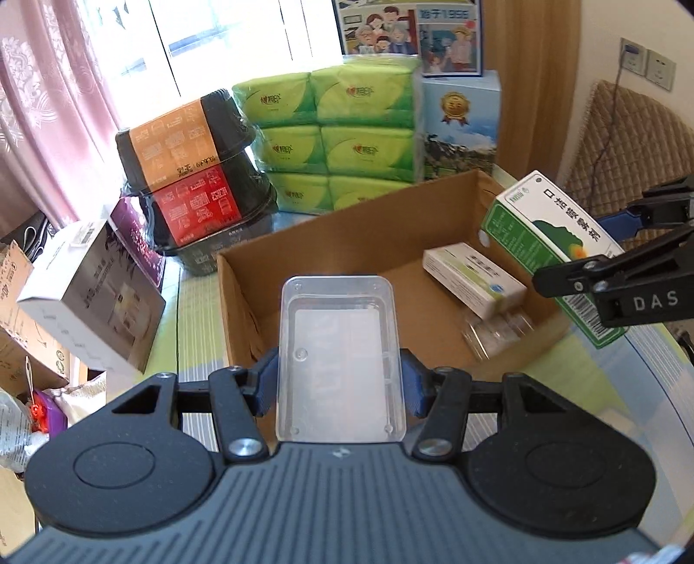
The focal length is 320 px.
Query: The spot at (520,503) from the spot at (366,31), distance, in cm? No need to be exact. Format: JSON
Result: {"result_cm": 51}
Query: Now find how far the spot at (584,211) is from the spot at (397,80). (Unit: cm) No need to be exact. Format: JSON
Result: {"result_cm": 26}
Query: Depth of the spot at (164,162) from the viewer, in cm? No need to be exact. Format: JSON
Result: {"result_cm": 34}
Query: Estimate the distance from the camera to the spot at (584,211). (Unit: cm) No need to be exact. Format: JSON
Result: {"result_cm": 17}
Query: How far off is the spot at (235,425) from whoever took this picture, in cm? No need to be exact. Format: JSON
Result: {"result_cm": 7}
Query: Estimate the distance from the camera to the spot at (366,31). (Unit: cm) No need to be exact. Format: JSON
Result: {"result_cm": 37}
